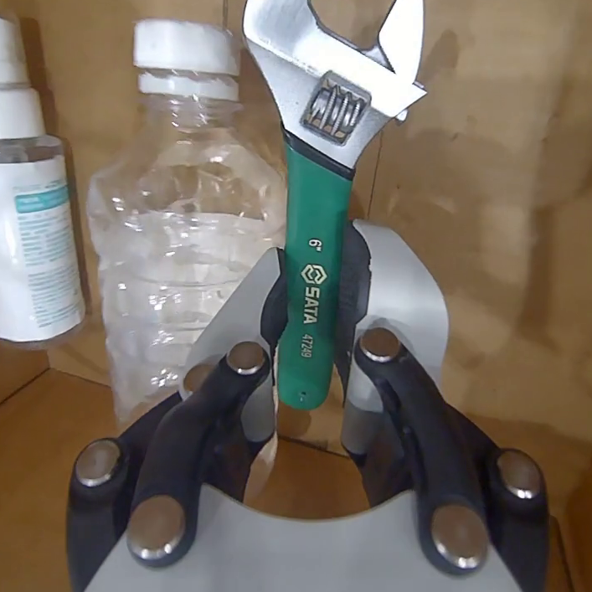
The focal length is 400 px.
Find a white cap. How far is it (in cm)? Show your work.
Position in the image: (200, 54)
Edge pixels: (133, 54), (239, 63)
Apparent size = √((239 − 133)² + (63 − 54)²) = 106 px
True size ≈ 3.3 cm
Distance = focal length × true size ÷ apparent size = 400 × 3.3 ÷ 106 = 12.5 cm
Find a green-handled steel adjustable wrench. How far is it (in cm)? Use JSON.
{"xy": [334, 90], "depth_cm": 9.8}
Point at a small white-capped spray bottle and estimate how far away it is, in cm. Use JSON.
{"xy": [10, 167], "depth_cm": 15.2}
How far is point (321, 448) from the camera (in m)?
0.200
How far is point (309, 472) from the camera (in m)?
0.189
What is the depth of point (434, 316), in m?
0.093
